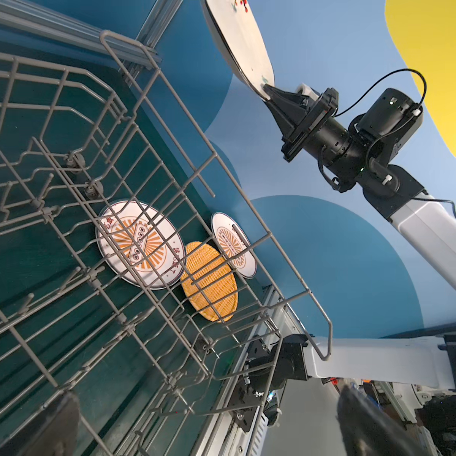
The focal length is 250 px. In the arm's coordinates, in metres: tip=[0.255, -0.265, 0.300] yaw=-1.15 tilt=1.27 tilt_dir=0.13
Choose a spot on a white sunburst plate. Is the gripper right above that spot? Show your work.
White sunburst plate: pixel (137, 244)
Spot straight below the gripper: (13, 453)
Error right in the image ≈ 0.068 m
Error up in the image ≈ 0.271 m
Image right, in the arm's axes = (cos(yaw), sin(yaw)) = (cos(-1.15), sin(-1.15)) = (0.408, -0.913)
Image up, in the arm's axes = (-sin(yaw), cos(yaw)) = (0.913, 0.408)
Move = error right × image right + error up × image up = 0.068 × (0.408, -0.913) + 0.271 × (0.913, 0.408) = (0.275, 0.048) m
Target = tip + move = (0.255, -0.265) + (0.275, 0.048) = (0.530, -0.217) m
Length of the move = √(0.275² + 0.048²) = 0.279 m
Lined up (within 0.02 m)? 0.279 ≥ 0.02, so no
